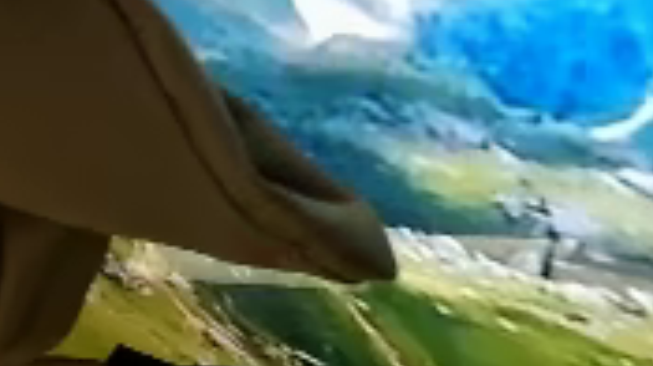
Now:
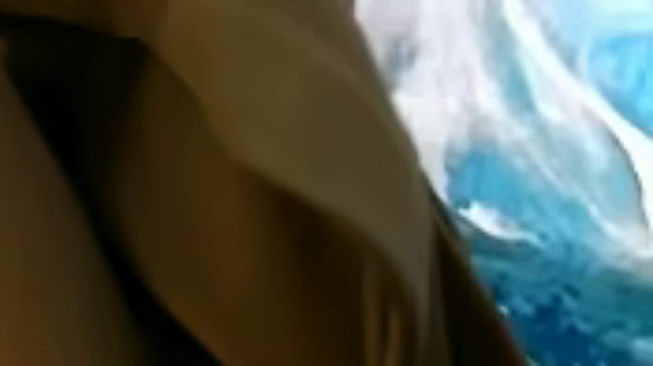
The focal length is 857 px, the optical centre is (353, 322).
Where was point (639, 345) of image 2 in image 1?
[330, 126]
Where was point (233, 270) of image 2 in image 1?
out of view
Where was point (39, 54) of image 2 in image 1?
out of view
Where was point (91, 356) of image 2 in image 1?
out of view
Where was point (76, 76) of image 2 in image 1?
out of view
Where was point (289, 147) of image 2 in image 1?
out of view
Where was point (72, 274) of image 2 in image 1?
out of view
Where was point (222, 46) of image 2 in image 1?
out of view
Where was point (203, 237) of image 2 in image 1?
out of view
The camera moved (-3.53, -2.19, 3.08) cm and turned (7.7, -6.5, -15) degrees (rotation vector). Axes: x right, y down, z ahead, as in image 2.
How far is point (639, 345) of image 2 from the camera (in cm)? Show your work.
Same point in image 1: (330, 126)
Lens distortion: small
Corrected for the turn = (330, 126) rotated by (-7.7, 6.5, 15) degrees = (462, 256)
Parallax in x = 462 - 639 = -177 px
Pixels from centre = 462 - 353 = 109 px
Depth = (focal length · move right - pixels from centre · move ahead) / parallax = (857 · (-3.53) - 109 · 3.08) / (-177) = (-3025.21 - 335.72) / (-177) = -3360.93 / (-177) = 19.0 cm
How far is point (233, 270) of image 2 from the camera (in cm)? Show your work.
Same point in image 1: out of view, so can't triangulate
Estimated depth ≈ 18.1 cm
